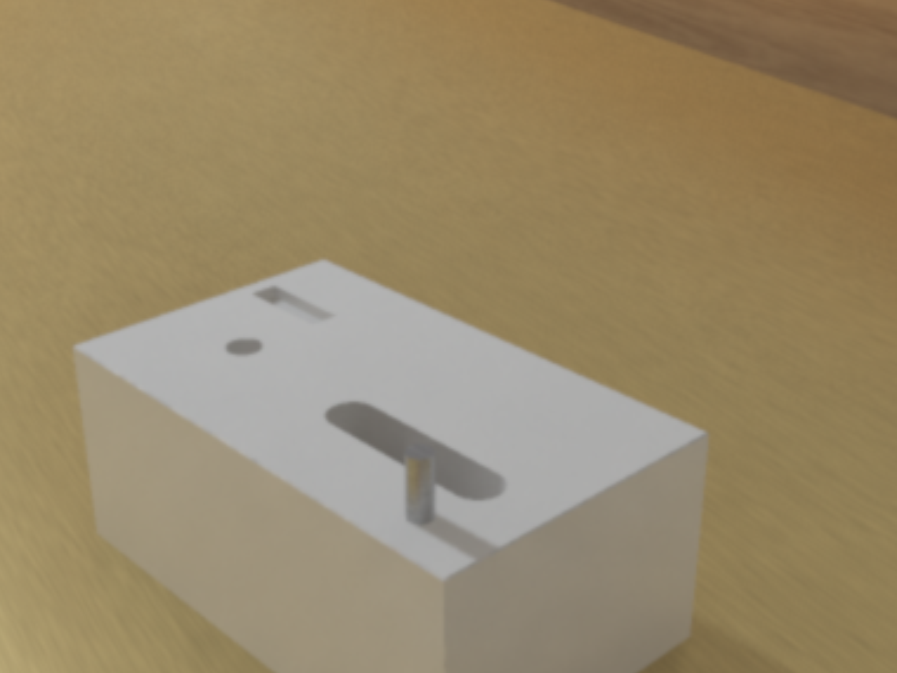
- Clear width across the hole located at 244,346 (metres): 0.010
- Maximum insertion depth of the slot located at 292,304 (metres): 0.004
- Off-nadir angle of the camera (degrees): 64
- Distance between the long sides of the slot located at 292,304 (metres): 0.009
